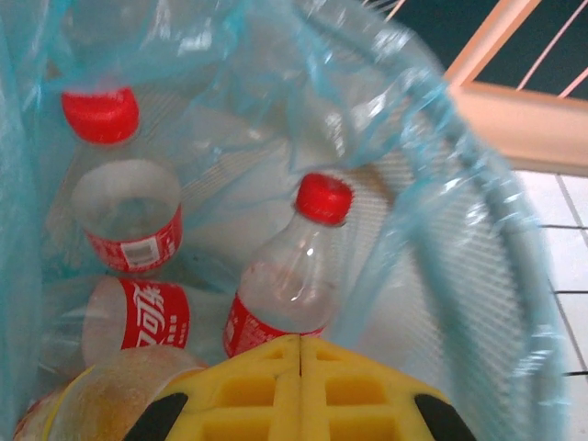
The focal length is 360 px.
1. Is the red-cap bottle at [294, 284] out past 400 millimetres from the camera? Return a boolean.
false
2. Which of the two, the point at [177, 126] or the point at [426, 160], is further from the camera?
the point at [177, 126]
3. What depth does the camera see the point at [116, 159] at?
approximately 182 millimetres
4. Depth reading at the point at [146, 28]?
approximately 143 millimetres
